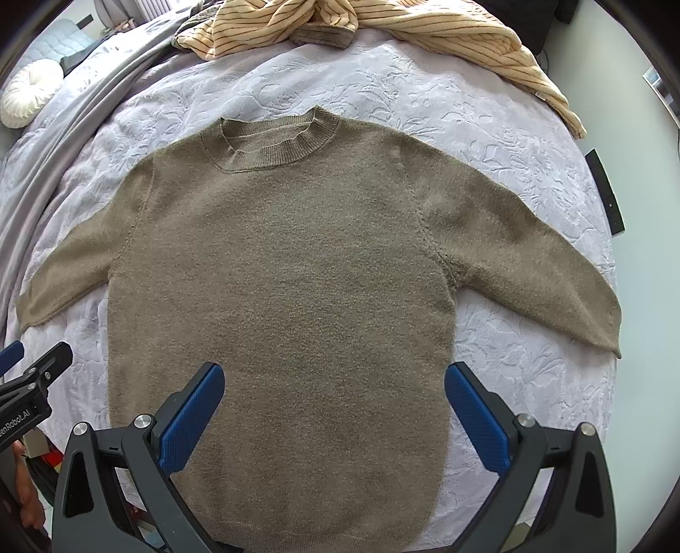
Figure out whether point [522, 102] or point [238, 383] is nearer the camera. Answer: point [238, 383]
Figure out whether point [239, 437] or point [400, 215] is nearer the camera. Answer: point [239, 437]
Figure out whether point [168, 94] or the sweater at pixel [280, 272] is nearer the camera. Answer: the sweater at pixel [280, 272]
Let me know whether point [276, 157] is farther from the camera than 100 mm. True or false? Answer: true
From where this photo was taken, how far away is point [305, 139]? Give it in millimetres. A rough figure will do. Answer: ~267 mm
